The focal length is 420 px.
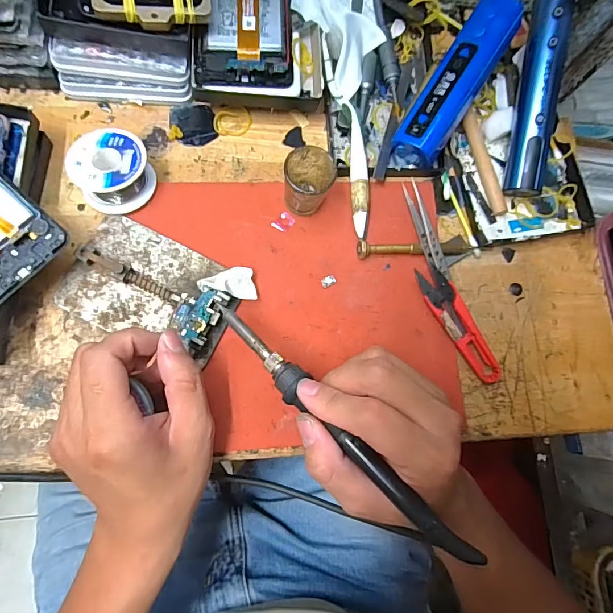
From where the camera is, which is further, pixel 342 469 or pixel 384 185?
pixel 384 185

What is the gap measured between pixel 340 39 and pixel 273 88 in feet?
0.235

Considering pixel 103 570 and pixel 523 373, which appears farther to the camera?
pixel 523 373

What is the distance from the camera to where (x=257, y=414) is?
297 mm

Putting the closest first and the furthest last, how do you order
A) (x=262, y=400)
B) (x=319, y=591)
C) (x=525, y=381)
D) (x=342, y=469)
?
(x=342, y=469) < (x=262, y=400) < (x=525, y=381) < (x=319, y=591)

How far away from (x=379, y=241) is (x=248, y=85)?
0.156m

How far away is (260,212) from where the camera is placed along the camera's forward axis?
328mm

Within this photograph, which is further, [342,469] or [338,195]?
[338,195]

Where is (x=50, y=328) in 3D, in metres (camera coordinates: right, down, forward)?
(-0.182, 0.016, 0.293)

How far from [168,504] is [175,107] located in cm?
29.6

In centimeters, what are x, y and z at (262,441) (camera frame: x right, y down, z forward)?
(-3.1, 9.5, 29.4)

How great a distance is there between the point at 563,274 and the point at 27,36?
0.443m

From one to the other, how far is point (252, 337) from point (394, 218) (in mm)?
161

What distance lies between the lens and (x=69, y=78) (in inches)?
12.47

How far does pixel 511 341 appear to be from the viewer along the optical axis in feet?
1.119

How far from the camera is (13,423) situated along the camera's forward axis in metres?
0.276

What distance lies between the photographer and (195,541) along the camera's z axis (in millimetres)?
431

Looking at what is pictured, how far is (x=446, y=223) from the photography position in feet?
1.164

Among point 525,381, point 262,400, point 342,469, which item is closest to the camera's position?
point 342,469

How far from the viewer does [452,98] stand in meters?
0.321

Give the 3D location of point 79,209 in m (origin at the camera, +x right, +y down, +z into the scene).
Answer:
(-0.172, -0.073, 0.314)

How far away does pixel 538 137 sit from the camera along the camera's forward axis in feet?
1.100

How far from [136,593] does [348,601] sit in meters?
0.242
